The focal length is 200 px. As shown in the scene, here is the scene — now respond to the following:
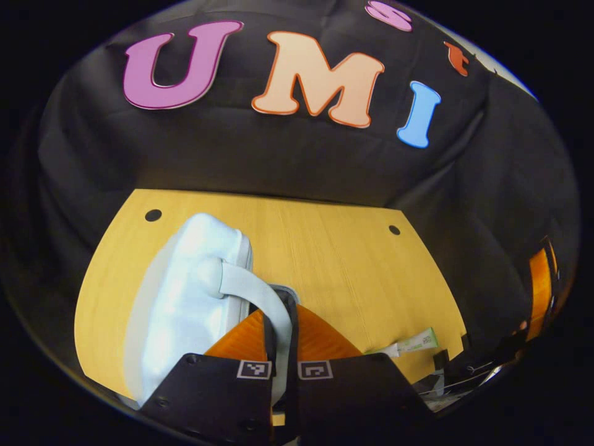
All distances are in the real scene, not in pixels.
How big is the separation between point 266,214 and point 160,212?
325 millimetres

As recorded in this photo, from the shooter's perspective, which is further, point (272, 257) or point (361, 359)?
point (272, 257)

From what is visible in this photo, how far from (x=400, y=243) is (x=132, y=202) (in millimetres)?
937

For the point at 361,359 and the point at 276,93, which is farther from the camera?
the point at 276,93

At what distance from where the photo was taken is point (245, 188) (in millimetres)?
605

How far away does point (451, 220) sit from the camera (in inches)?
27.61

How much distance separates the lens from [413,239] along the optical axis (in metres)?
0.691

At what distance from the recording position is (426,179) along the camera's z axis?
0.635m

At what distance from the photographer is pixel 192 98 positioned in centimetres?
32.4

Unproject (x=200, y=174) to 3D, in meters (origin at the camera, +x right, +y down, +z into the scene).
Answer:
(-0.290, -0.168, 0.530)

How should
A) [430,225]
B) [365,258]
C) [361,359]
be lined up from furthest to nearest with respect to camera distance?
[430,225]
[365,258]
[361,359]

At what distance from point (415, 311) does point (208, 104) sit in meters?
0.813

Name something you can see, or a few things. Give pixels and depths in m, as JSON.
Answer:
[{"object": "bench", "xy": [336, 266], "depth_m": 0.501}, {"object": "small tube", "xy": [416, 342], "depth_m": 0.297}]

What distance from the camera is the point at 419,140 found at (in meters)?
0.522

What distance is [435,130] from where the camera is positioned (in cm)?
49.4

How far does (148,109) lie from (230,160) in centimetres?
29.5

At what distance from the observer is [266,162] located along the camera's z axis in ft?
1.757

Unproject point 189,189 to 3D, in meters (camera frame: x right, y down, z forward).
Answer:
(-0.349, -0.127, 0.571)
